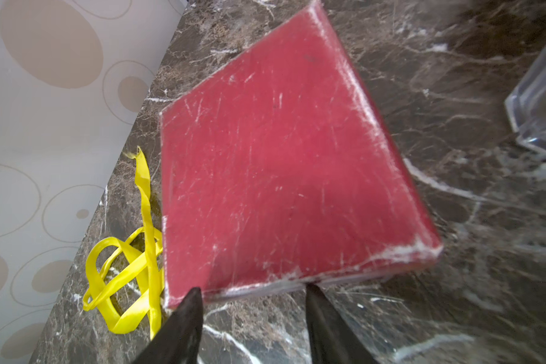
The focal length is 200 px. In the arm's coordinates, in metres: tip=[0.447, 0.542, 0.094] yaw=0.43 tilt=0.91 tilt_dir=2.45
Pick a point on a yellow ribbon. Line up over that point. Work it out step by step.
Yellow ribbon: at (142, 268)
Going straight down, the gripper lands at: (254, 296)
Error right in the image ≈ -0.166 m
Error up in the image ≈ 0.003 m
Image right, in the arm's axes = (cos(yaw), sin(yaw)) = (cos(0.43), sin(0.43)) = (0.909, 0.417)
Image up, in the arm's axes = (-sin(yaw), cos(yaw)) = (-0.417, 0.909)
Move = error right × image right + error up × image up = -0.166 × (0.909, 0.417) + 0.003 × (-0.417, 0.909) = (-0.152, -0.066) m
Target = tip + move = (0.447, 0.542) + (-0.152, -0.066) = (0.295, 0.476) m
Distance to move = √((-0.152)² + (-0.066)²) = 0.166 m
Already lined up (within 0.02 m)? 0.166 ≥ 0.02, so no
